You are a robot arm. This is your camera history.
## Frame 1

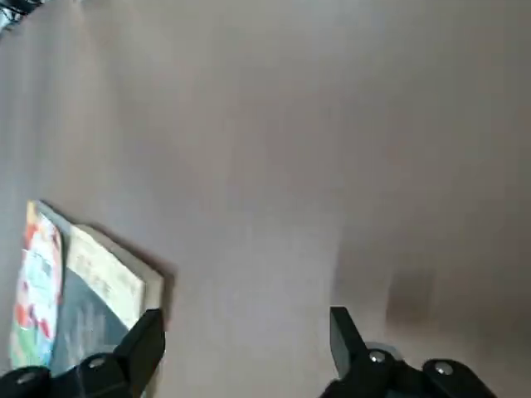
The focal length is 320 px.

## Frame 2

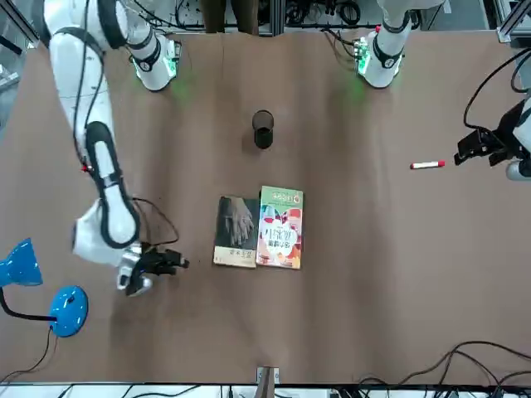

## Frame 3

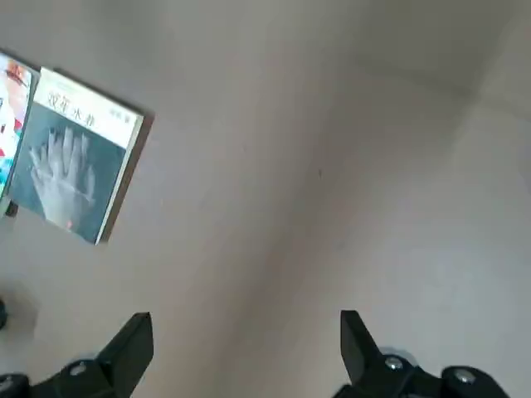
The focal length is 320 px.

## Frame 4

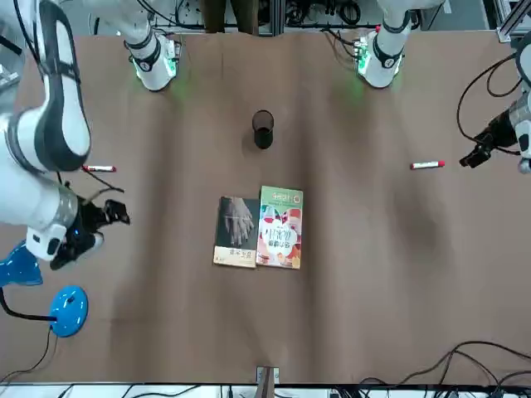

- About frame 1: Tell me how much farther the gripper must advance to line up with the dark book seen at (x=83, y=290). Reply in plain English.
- The approach-axis offset between the TCP and the dark book seen at (x=83, y=290) is 17.2 cm.
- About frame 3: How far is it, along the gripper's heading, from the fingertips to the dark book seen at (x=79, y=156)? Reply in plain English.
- In the gripper's forward direction, the gap from the tips to the dark book seen at (x=79, y=156) measures 31.4 cm.
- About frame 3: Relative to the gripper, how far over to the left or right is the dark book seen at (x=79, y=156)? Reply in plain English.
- The TCP must translate sideways to align with the dark book seen at (x=79, y=156), by 26.2 cm left.
